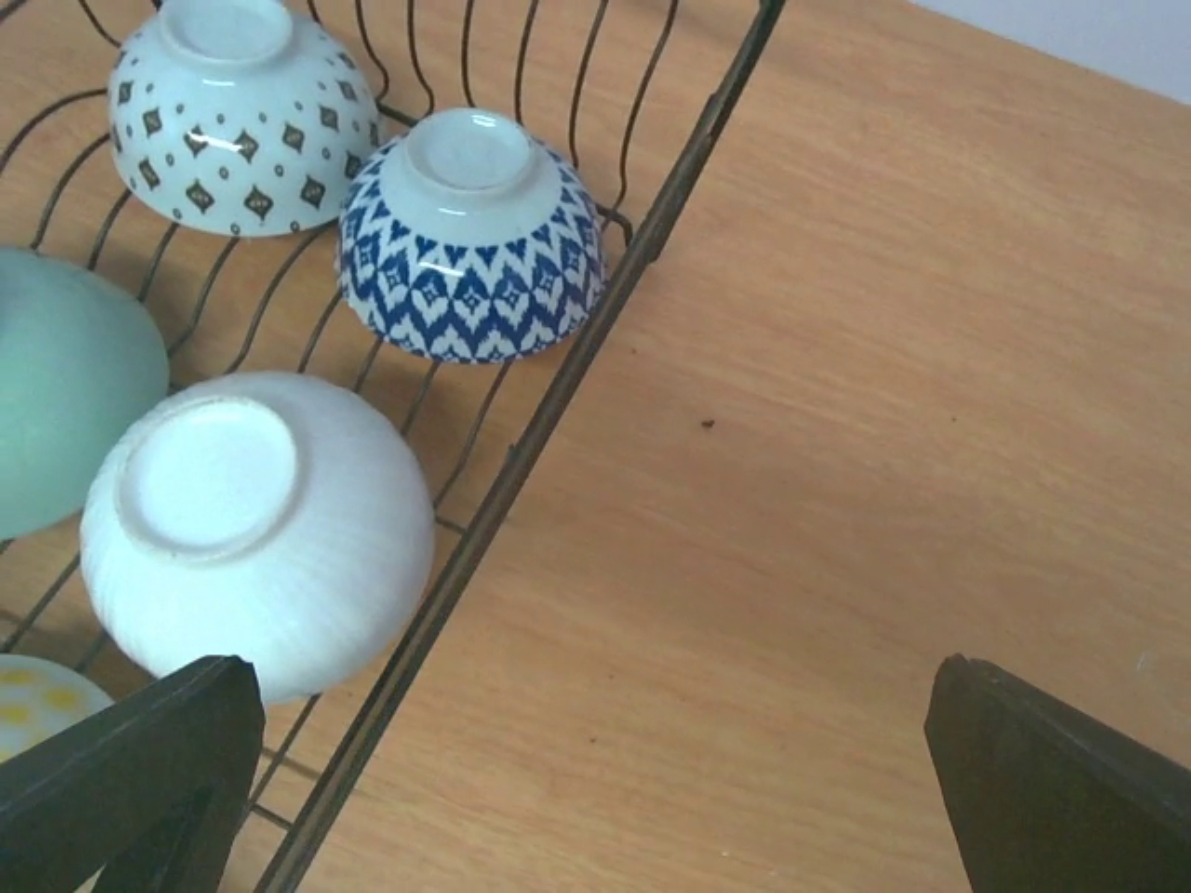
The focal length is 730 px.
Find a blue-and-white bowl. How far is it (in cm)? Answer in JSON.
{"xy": [473, 261], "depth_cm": 26.5}
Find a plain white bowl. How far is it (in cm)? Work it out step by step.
Position in the image: (257, 516)
Edge pixels: (91, 491), (429, 573)
Apparent span = √((429 - 91)² + (573 - 491)²) = 348 px
Actual span ≈ 11.1 cm
Depth = focal length · actual span / apparent span = 730 · 11.1 / 348 = 23.3 cm
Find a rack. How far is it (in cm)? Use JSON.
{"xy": [460, 51], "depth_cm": 41.1}
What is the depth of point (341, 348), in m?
0.334
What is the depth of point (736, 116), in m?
0.415
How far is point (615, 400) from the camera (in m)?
0.340
